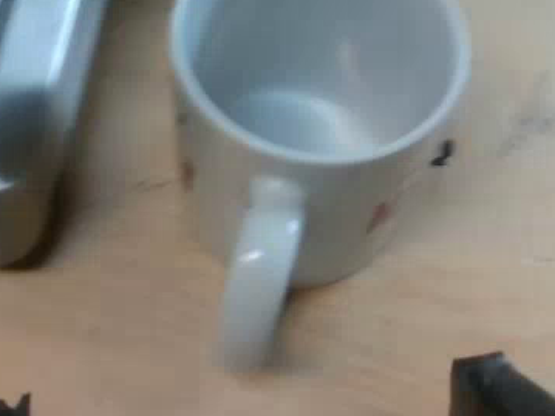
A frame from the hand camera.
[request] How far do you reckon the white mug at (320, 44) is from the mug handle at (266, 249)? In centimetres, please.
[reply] 9.9 cm
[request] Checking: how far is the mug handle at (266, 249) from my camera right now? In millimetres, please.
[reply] 244 mm
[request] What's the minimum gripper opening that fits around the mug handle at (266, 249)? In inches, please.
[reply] 0.6 in
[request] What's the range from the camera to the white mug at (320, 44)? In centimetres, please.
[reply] 31.4 cm
